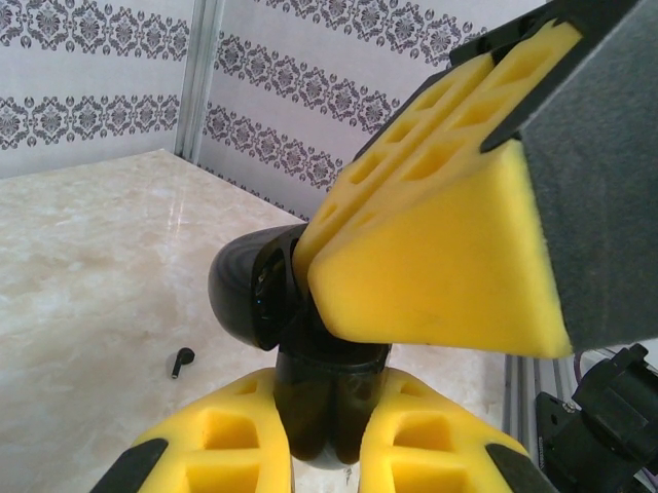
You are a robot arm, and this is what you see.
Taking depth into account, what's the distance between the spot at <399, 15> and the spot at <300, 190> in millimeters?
342 mm
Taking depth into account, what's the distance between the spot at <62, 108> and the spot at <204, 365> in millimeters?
470 mm
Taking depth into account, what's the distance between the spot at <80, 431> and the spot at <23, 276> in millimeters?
201 mm
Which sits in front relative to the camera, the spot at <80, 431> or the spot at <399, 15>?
The spot at <80, 431>
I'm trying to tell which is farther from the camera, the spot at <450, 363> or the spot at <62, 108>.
The spot at <62, 108>
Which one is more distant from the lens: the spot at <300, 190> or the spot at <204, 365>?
The spot at <300, 190>
